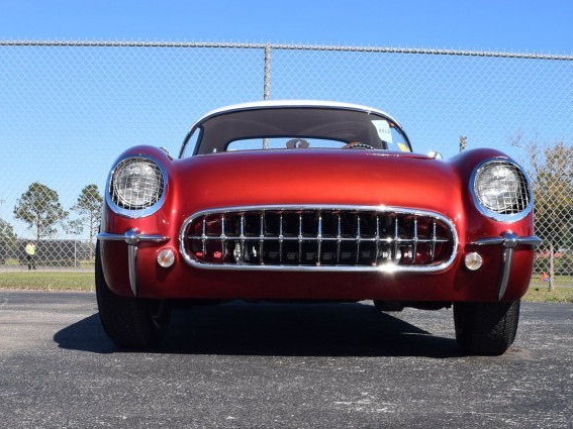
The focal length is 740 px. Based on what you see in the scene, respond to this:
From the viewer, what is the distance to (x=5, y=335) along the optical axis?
3.63 metres

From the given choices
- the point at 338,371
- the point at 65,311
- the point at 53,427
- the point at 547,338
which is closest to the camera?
the point at 53,427

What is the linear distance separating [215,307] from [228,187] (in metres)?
3.10

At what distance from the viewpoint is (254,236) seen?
280 cm

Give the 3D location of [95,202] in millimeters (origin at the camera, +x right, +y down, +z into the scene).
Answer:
(-1361, -87, 5363)

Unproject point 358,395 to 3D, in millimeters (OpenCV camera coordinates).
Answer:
(217, 548, 2250)

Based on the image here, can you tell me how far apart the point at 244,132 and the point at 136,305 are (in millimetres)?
1854

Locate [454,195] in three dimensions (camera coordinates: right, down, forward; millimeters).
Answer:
(654, -75, 2881)

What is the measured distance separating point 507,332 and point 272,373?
1053 millimetres

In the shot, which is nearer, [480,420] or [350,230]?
[480,420]

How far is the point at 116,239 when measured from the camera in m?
2.90

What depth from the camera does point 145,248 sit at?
285 centimetres

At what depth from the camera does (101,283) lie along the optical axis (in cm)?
306

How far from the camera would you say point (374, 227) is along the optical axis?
281 centimetres

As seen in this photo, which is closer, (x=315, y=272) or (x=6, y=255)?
(x=315, y=272)

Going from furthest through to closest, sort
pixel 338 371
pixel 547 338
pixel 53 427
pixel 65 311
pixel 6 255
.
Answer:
1. pixel 6 255
2. pixel 65 311
3. pixel 547 338
4. pixel 338 371
5. pixel 53 427

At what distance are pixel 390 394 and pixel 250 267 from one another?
0.77m

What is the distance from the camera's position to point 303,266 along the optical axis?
2775mm

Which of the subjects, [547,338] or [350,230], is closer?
[350,230]

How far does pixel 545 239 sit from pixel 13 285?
18.8ft

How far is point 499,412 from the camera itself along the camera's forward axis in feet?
6.67

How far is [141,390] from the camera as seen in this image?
2.32m

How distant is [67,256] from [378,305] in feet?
25.0
